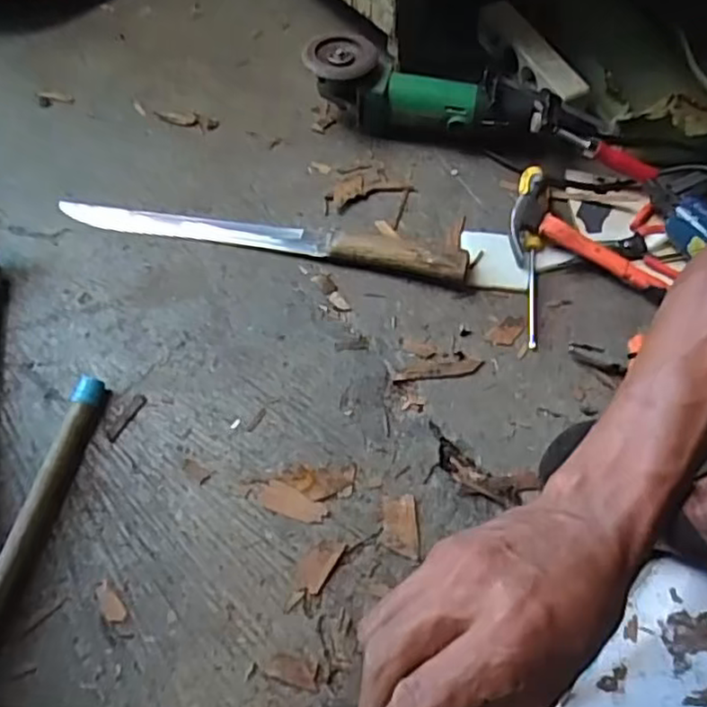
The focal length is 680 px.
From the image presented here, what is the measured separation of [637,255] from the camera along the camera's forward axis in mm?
703

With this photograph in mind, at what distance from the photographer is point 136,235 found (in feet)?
2.35

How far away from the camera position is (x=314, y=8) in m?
0.87

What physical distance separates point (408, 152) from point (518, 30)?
0.23 meters

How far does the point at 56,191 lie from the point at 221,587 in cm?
45.4

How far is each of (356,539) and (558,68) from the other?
22.85 inches

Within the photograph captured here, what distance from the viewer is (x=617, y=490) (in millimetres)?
325

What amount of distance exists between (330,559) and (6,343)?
359mm

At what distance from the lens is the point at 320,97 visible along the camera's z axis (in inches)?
31.33

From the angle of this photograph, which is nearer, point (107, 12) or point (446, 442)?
point (446, 442)

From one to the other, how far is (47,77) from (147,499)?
0.53 m

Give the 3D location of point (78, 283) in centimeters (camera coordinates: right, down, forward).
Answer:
(-26.5, -7.2, 69.0)

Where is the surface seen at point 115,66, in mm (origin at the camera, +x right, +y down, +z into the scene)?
(-291, -356, 835)

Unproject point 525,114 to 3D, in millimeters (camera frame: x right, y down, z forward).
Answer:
(195, -271, 731)

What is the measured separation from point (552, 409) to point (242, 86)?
53.9 cm

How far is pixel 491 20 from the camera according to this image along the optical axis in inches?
32.09

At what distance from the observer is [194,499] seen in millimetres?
594

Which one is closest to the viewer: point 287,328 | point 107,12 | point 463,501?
point 463,501

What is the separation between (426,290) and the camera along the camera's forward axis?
2.261 ft

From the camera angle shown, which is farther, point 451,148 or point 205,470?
point 451,148

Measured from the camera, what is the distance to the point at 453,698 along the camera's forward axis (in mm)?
271

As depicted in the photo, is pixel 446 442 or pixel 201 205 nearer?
pixel 446 442

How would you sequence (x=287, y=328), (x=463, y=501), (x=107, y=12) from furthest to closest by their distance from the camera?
(x=107, y=12) > (x=287, y=328) > (x=463, y=501)
